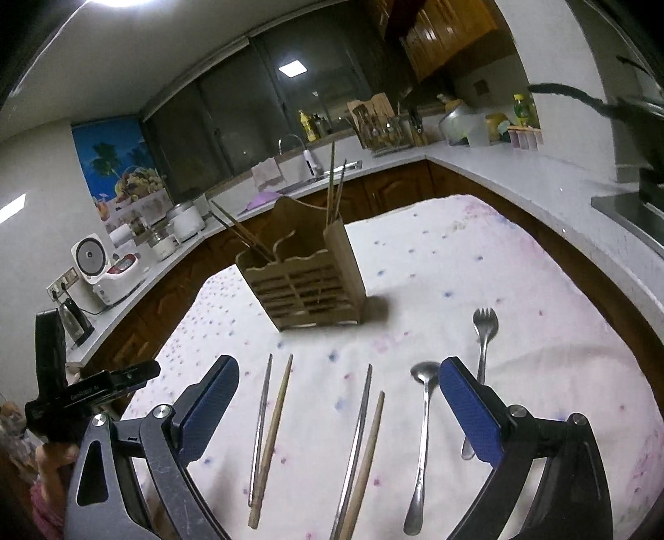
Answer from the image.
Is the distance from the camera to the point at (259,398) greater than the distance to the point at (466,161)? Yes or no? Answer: No
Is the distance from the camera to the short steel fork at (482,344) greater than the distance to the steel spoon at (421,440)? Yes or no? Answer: Yes
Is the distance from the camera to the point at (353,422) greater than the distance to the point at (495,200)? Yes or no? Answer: No
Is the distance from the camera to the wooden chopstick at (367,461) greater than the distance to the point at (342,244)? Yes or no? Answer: No
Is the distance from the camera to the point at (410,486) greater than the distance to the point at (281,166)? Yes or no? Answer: No
